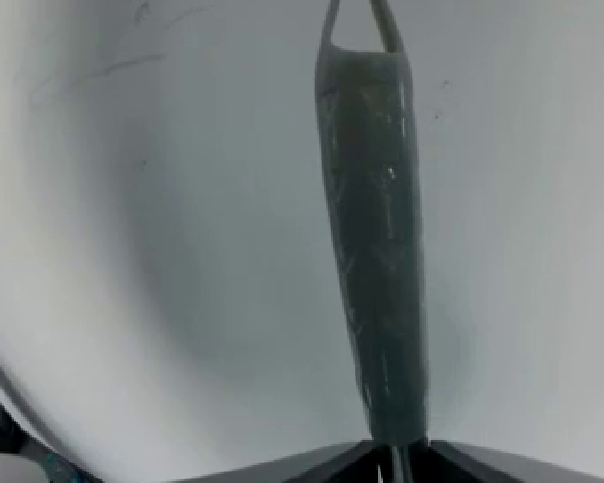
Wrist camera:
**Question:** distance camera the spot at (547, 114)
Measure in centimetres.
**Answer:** 9.2cm

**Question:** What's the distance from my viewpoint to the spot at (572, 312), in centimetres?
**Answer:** 10.0cm

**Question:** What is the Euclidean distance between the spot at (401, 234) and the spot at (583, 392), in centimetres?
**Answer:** 21.5cm

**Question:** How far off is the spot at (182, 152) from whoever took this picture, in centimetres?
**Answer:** 16.2cm

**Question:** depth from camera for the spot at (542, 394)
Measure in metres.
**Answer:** 0.118m

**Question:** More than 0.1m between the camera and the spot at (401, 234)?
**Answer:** no

